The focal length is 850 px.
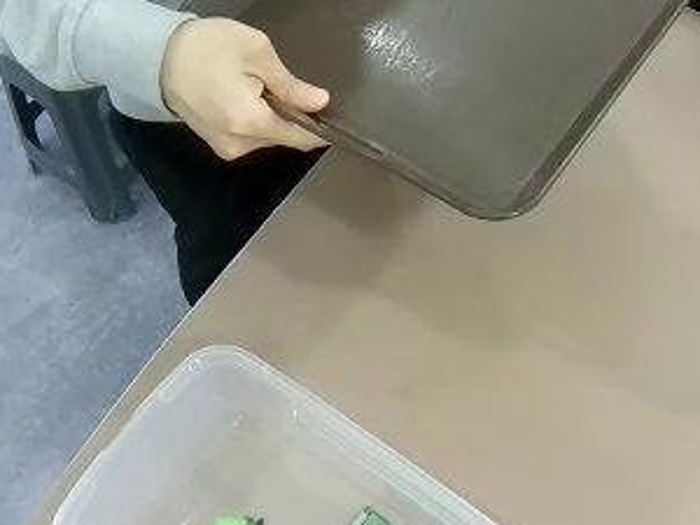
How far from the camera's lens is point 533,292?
715 millimetres

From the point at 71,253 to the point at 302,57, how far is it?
128.3 centimetres

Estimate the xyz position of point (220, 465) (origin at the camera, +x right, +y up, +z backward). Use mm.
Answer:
(-106, -159, -653)

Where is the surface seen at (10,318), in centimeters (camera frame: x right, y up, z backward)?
(-72.0, -11.4, -168.3)

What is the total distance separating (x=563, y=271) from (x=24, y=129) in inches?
51.01

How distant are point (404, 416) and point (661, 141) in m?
0.378

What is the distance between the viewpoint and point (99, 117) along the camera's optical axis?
1.570m

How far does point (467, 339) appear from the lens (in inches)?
27.39

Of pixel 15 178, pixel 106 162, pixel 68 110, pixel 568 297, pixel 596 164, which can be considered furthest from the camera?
pixel 15 178

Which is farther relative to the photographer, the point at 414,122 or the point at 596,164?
the point at 596,164

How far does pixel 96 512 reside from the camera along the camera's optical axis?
56.1cm

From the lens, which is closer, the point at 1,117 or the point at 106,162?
the point at 106,162

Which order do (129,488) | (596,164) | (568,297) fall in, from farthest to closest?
(596,164), (568,297), (129,488)

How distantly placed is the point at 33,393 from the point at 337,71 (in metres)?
1.254

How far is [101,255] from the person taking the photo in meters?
1.745

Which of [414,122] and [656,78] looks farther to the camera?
[656,78]

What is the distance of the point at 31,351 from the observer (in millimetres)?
1648

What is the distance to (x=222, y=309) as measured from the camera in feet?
2.359

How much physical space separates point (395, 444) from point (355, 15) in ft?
1.096

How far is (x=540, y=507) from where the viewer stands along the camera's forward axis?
628 millimetres

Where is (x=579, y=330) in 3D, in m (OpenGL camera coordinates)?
(0.194, -0.058, -0.696)

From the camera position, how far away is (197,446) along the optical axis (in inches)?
25.29

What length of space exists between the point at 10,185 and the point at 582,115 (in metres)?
1.598
